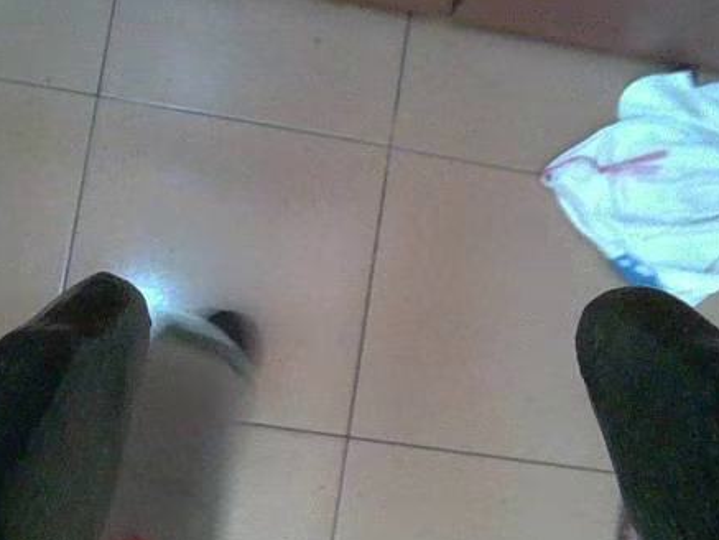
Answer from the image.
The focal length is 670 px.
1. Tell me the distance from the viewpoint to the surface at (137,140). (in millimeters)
644 millimeters
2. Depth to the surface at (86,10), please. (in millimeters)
628 millimeters
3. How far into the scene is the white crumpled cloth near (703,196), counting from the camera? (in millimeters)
729 millimeters
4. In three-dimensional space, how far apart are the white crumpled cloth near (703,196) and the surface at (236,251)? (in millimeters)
494 millimeters
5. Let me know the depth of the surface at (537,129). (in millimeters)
722 millimeters
